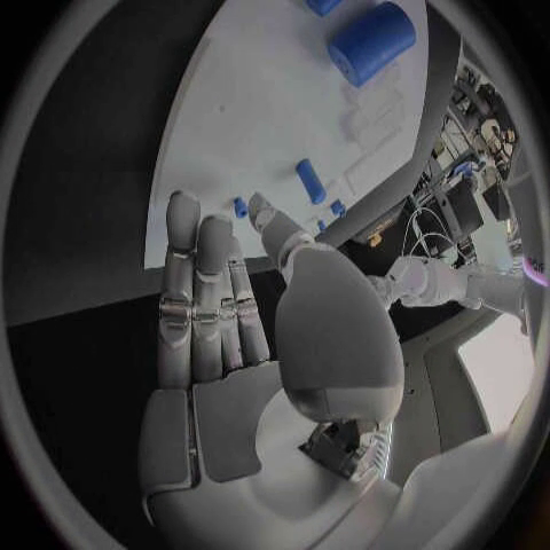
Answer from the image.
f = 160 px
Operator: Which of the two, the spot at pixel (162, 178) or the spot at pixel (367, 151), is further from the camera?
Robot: The spot at pixel (367, 151).
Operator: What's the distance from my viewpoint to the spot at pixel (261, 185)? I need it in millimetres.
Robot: 158 millimeters.
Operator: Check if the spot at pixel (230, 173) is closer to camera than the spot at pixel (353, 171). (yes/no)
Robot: Yes.
